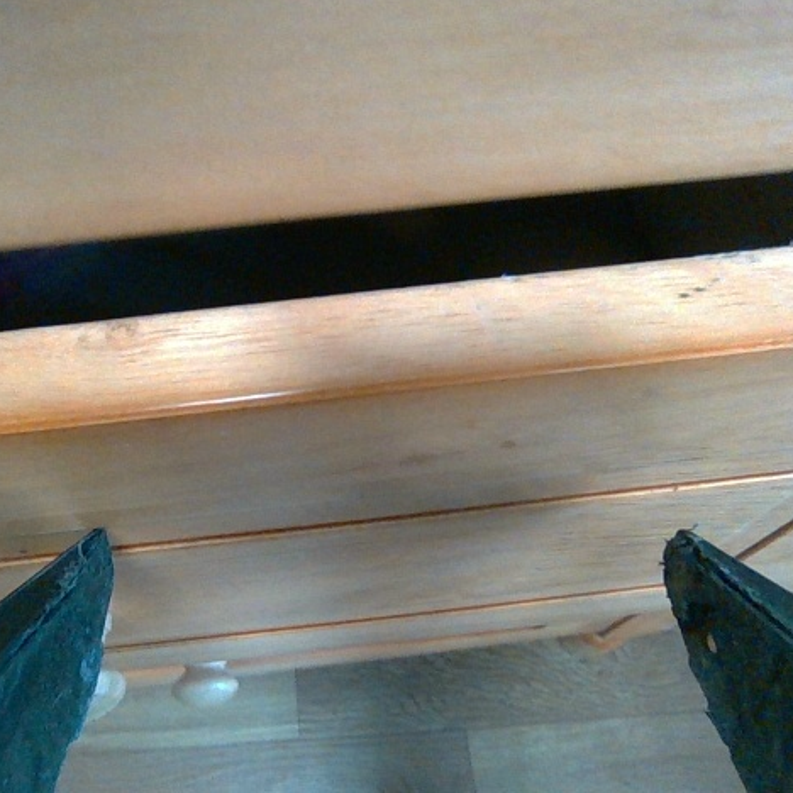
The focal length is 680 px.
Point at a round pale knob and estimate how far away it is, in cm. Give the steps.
Position in the image: (207, 687)
Edges: (172, 689), (238, 681)
Size in pixels = √((238 - 172)² + (689 - 681)²) = 66 px
True size ≈ 2.5 cm
Depth = focal length · true size / size in pixels = 680 · 2.5 / 66 = 25.8 cm
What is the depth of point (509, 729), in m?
0.415
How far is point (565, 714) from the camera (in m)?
0.417
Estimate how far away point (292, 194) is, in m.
0.071
